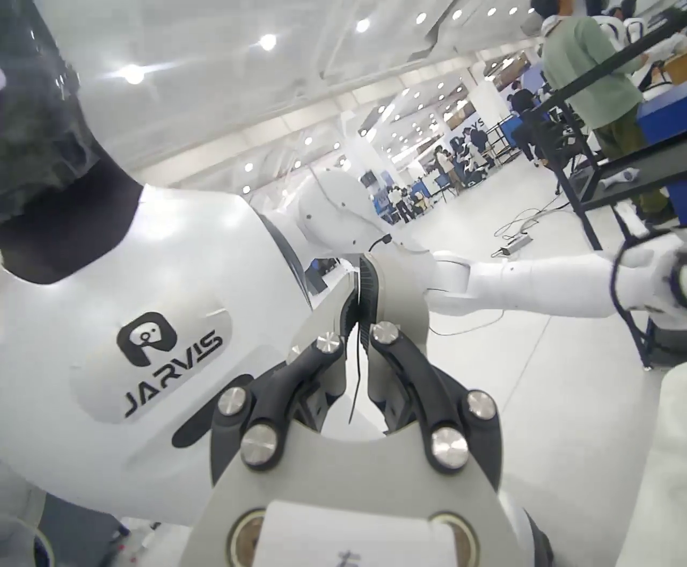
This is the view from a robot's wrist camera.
Camera-to-pixel (x=264, y=88) range? In feet, please. Return JSON. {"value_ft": 13}
Judging from the image, how far is pixel (x=174, y=35) from pixel (x=110, y=27)? In feet, please. Return JSON. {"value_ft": 2}
Taking 29 feet as the threshold, is pixel (x=314, y=75) beyond it from the camera? Return JSON. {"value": false}
Tell me the distance from the viewpoint to pixel (x=124, y=82). In feet, please. Return JSON. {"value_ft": 9}
